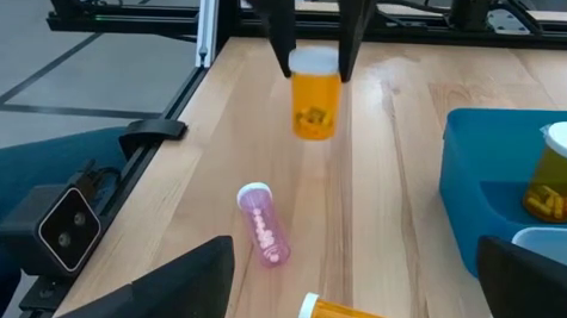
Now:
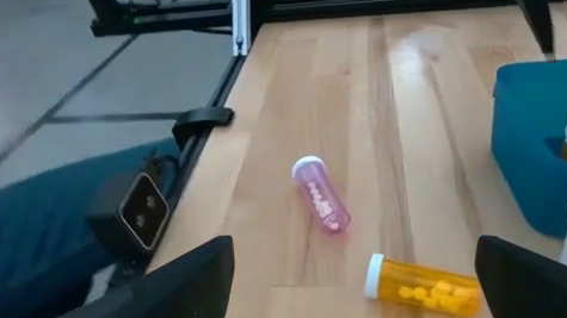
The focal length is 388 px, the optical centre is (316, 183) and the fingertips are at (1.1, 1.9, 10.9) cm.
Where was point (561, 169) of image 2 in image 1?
[502, 221]
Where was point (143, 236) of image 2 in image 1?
[66, 257]
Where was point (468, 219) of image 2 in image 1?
[409, 263]
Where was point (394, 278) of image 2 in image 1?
out of view
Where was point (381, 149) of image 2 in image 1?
[332, 181]
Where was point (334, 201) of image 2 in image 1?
[277, 232]
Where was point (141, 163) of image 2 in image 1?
[75, 176]
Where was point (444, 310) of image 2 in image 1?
out of view
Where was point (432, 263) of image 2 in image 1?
[368, 307]
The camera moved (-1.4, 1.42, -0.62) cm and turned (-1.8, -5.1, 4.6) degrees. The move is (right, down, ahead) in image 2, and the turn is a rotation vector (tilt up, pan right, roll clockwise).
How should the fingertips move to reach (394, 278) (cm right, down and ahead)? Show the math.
In image 1: out of view, so can't triangulate
Depth ≈ 22.3 cm
Right of the camera = (x - centre x) * depth / focal length = (394 - 316) * 22.3 / 388 = 4.5 cm
Down from the camera = (y - centre y) * depth / focal length = (278 - 183) * 22.3 / 388 = 5.5 cm
From the fingertips = (right, down, depth) - fingertips = (4.5, 5.5, 22.3) - (1.1, 1.9, 10.9) = (3.4, 3.6, 11.4) cm
Between the fingers? no
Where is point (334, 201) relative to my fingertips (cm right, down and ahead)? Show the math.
In image 1: (277, 232)
Lens distortion: small
Without the rotation = (277, 232) rotated by (1.8, 5.1, -4.6) degrees = (315, 221)
Disparity in y = 221 - 201 = 20 px
Pixels from centre = 221 - 183 = 38 px
Depth = (focal length * move down - pixels from centre * move ahead) / disparity = (388 * 1.42 - 38 * (-0.62)) / 20 = (550.96 - (-23.56)) / 20 = 574.52 / 20 = 28.7 cm
Right of the camera = (x - centre x) * depth / focal length = (334 - 316) * 28.7 / 388 = 1.3 cm
Down from the camera = (y - centre y) * depth / focal length = (201 - 183) * 28.7 / 388 = 1.3 cm
From the fingertips = (right, down, depth) - fingertips = (1.3, 1.3, 28.7) - (1.1, 1.9, 10.9) = (0.2, -0.6, 17.8) cm
Between the fingers? no
